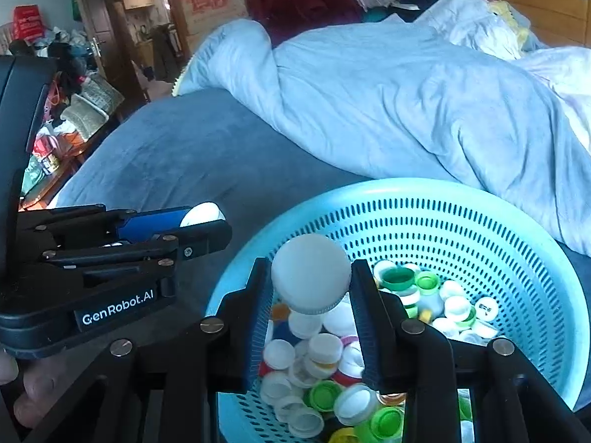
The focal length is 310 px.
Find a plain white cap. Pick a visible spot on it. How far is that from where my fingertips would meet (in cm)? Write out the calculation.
Where the fingertips would meet: pixel (308, 274), depth ≈ 12.9 cm
Plain white cap: pixel (311, 280), depth ≈ 10.9 cm
Ahead = object depth − fingertip depth = 10.9 − 12.9 = -2.0 cm
Right of the fingertips ≈ 0.1 cm
Down from the fingertips ≈ -0.3 cm
Total distance = √(ahead² + right² + down²) = √((-2.0)² + 0.1² + (-0.3)²) = 2.0 cm
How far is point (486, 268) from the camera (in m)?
0.31
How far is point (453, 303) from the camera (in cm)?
29.8
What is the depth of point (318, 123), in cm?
67.9
